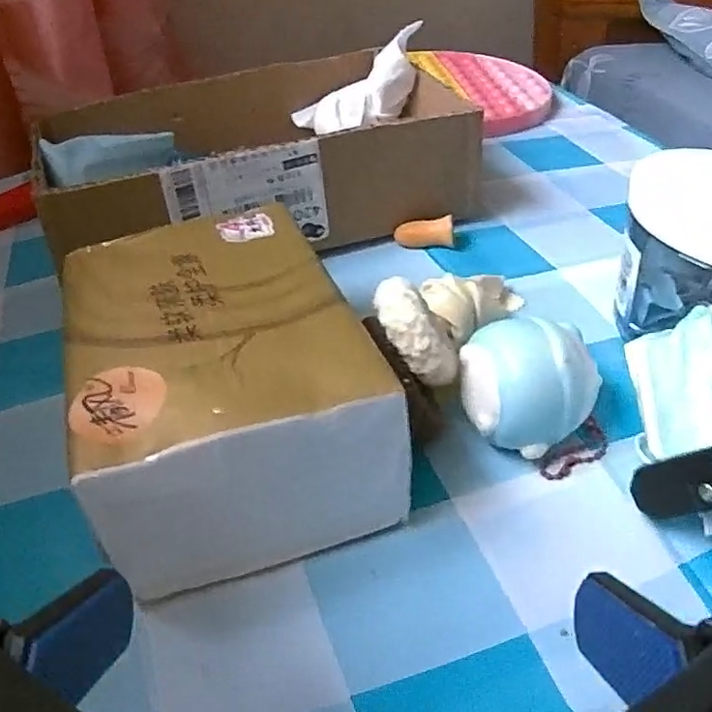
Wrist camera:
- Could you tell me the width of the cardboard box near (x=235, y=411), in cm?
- 9.1 cm
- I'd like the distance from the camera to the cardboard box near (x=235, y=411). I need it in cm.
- 19.1 cm
